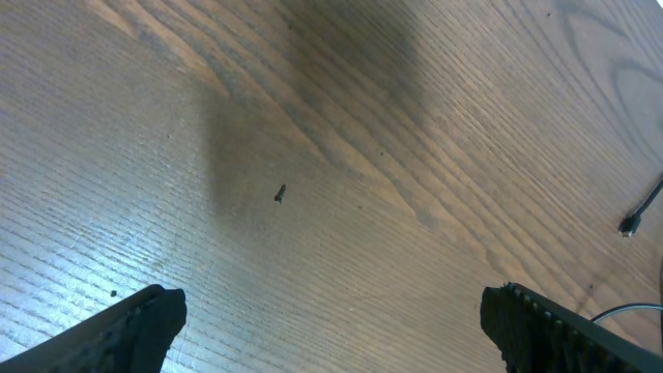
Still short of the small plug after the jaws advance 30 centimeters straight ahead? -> Nope.
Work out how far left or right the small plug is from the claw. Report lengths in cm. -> 31.4 right
